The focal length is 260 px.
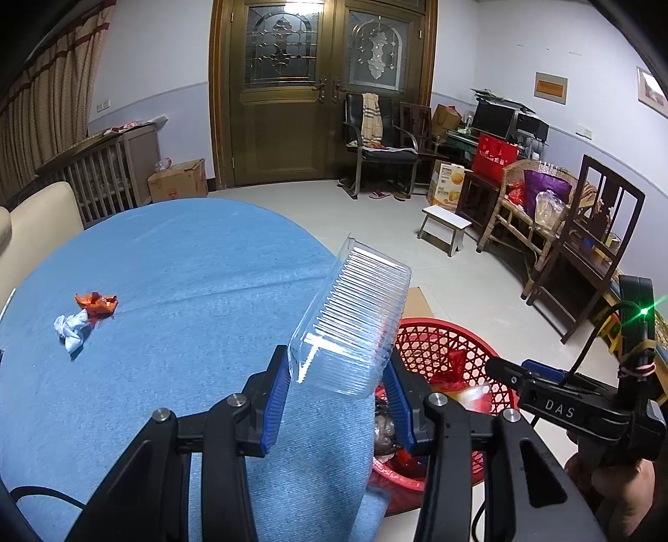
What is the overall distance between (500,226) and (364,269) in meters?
1.951

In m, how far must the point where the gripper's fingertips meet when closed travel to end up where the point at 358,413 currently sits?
0.104

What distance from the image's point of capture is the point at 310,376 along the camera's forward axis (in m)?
0.108

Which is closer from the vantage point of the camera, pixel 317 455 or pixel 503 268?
pixel 317 455

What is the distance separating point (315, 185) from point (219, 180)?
991 mm

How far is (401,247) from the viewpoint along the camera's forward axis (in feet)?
5.304

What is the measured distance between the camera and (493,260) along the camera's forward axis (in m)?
1.588

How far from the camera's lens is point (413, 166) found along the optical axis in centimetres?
208.3

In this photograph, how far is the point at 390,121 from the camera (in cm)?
215.5

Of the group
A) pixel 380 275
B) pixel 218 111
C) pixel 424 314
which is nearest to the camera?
pixel 380 275

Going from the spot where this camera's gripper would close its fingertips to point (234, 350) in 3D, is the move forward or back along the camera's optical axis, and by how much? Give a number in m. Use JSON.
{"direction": "forward", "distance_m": 0.114}

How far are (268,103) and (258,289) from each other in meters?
2.423

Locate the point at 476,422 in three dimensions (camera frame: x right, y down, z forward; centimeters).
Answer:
(4.7, 4.5, 6.6)

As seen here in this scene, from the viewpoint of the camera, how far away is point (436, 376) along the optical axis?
14.30 inches

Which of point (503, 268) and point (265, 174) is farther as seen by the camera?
point (265, 174)

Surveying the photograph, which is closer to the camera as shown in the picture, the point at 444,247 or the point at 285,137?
the point at 444,247

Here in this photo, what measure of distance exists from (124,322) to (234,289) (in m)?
0.167

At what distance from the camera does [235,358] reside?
237mm

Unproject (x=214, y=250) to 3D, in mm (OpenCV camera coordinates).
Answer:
(-191, -57, 383)

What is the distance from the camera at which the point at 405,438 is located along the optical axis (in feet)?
0.225

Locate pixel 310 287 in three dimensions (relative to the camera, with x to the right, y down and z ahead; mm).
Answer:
(-28, 3, 321)

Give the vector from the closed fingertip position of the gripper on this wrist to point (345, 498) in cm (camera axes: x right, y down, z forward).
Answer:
(1.0, 12.4, 1.1)

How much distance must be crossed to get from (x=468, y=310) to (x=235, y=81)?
2621 millimetres

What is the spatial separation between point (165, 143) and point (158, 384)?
2.616 metres

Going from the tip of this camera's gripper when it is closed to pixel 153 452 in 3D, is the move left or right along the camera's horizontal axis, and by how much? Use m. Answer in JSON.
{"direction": "left", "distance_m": 0.050}

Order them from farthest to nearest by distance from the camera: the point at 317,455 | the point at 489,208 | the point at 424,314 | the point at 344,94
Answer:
the point at 344,94, the point at 489,208, the point at 424,314, the point at 317,455

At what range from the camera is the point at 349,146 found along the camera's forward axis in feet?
6.835
